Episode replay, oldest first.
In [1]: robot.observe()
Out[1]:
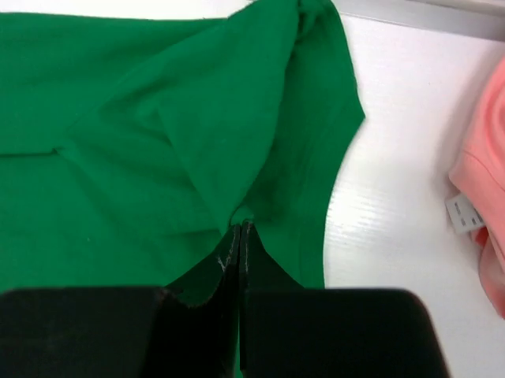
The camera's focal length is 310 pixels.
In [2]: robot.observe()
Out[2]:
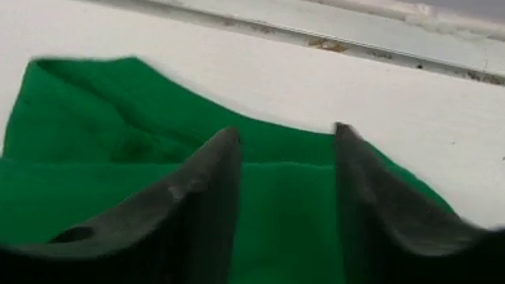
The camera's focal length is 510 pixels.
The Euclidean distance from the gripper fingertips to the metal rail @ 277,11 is 15.7 cm.
